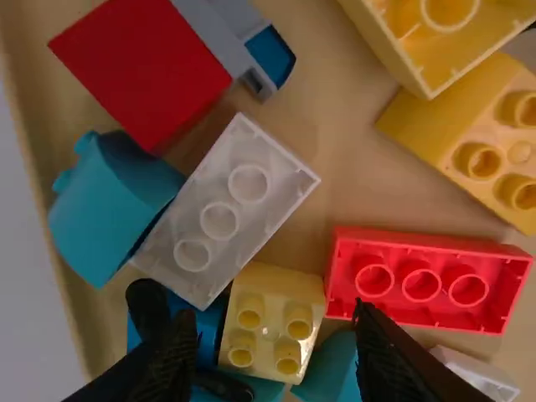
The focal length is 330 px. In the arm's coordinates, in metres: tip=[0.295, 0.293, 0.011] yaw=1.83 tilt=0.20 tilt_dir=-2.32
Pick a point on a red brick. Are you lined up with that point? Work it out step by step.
Red brick: at (420, 280)
Where the gripper would land: (282, 290)
Error right in the image ≈ 0.049 m
Error up in the image ≈ 0.001 m
Image right, in the arm's axes = (cos(yaw), sin(yaw)) = (cos(1.83), sin(1.83)) = (-0.256, 0.967)
Image up, in the arm's axes = (-sin(yaw), cos(yaw)) = (-0.967, -0.256)
Move = error right * image right + error up * image up = 0.049 * (-0.256, 0.967) + 0.001 * (-0.967, -0.256) = (-0.014, 0.047) m
Goal = tip + move = (0.295, 0.293) + (-0.014, 0.047) = (0.281, 0.340) m
Length of the move = sqrt((-0.014)^2 + 0.047^2) = 0.049 m
Lined up (within 0.02 m)? 0.049 >= 0.02, so no
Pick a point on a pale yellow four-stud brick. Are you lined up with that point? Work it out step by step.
Pale yellow four-stud brick: at (273, 323)
Where the gripper would land: (282, 290)
Error right in the image ≈ -0.003 m
Error up in the image ≈ -0.013 m
Image right, in the arm's axes = (cos(yaw), sin(yaw)) = (cos(1.83), sin(1.83)) = (-0.256, 0.967)
Image up, in the arm's axes = (-sin(yaw), cos(yaw)) = (-0.967, -0.256)
Move = error right * image right + error up * image up = -0.003 * (-0.256, 0.967) + (-0.013) * (-0.967, -0.256) = (0.013, 0.000) m
Goal = tip + move = (0.295, 0.293) + (0.013, 0.000) = (0.308, 0.293) m
Length of the move = sqrt(0.013^2 + 0.000^2) = 0.013 m
Lined up (within 0.02 m)? 0.013 < 0.02, so yes
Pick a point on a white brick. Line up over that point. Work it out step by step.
White brick: at (226, 209)
Where the gripper would land: (282, 290)
Error right in the image ≈ -0.019 m
Error up in the image ≈ 0.028 m
Image right, in the arm's axes = (cos(yaw), sin(yaw)) = (cos(1.83), sin(1.83)) = (-0.256, 0.967)
Image up, in the arm's axes = (-sin(yaw), cos(yaw)) = (-0.967, -0.256)
Move = error right * image right + error up * image up = -0.019 * (-0.256, 0.967) + 0.028 * (-0.967, -0.256) = (-0.022, -0.026) m
Goal = tip + move = (0.295, 0.293) + (-0.022, -0.026) = (0.273, 0.267) m
Length of the move = sqrt((-0.022)^2 + (-0.026)^2) = 0.034 m
Lined up before the move (within 0.02 m)? 0.034 >= 0.02, so no
